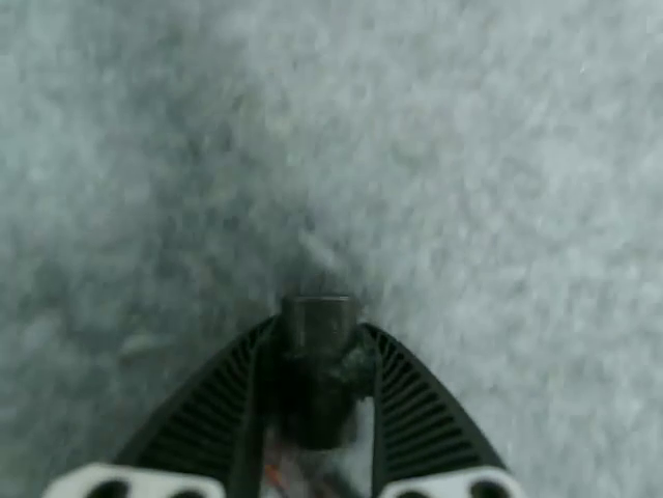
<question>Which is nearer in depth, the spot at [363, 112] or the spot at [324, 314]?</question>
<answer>spot at [324, 314]</answer>
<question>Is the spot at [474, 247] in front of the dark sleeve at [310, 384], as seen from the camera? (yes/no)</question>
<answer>no</answer>
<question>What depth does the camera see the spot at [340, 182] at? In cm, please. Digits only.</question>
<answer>13.5</answer>
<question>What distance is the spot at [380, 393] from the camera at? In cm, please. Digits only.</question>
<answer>10.2</answer>
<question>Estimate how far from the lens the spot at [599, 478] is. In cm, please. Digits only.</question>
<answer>13.4</answer>
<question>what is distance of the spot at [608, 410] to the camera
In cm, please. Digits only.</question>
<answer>13.6</answer>
